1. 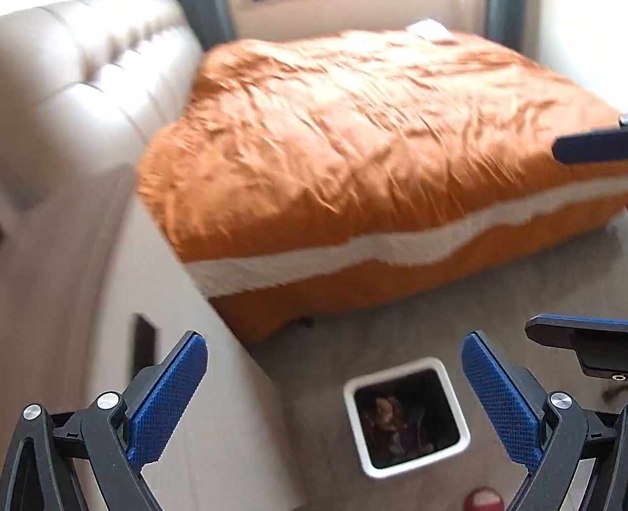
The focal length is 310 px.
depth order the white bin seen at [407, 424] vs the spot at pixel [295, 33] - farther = The spot at pixel [295, 33].
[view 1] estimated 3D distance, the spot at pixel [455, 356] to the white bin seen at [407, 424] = 12.1 inches.
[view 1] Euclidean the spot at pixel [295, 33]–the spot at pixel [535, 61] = 71.8 inches.
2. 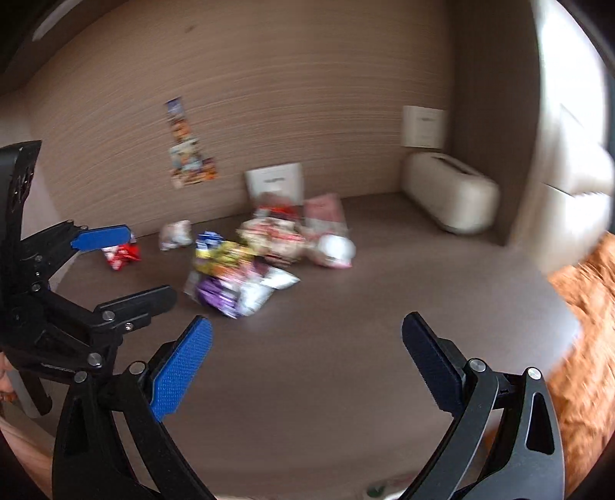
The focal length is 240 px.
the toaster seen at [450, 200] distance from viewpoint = 12.4 inches.
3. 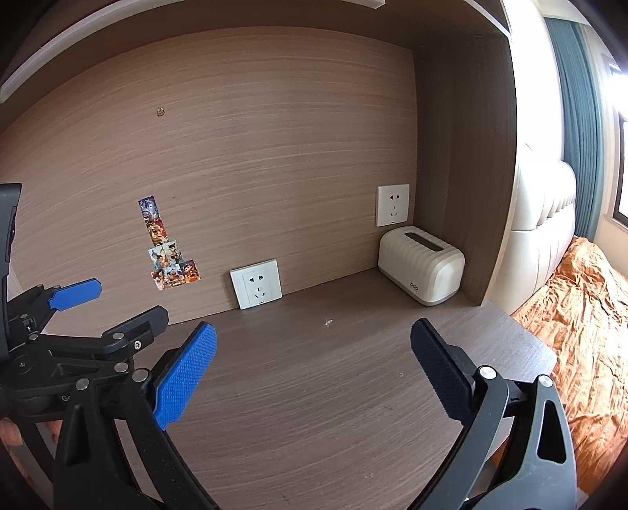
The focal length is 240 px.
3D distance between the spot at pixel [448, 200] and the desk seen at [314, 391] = 16.1 inches.
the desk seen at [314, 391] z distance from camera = 11.1 inches.
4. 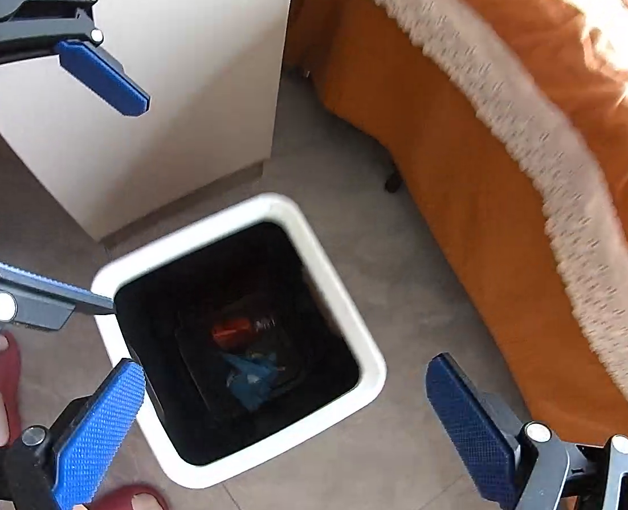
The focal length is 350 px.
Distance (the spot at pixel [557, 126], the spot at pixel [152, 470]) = 28.0 inches.
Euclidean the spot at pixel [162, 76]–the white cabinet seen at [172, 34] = 2.1 inches.
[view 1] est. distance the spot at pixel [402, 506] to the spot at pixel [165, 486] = 28.3 inches.
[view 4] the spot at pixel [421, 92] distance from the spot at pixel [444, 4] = 5.5 inches.
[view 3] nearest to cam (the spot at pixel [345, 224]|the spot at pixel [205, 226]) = The spot at pixel [205, 226].
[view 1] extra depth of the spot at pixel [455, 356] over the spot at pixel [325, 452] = 4.7 inches.
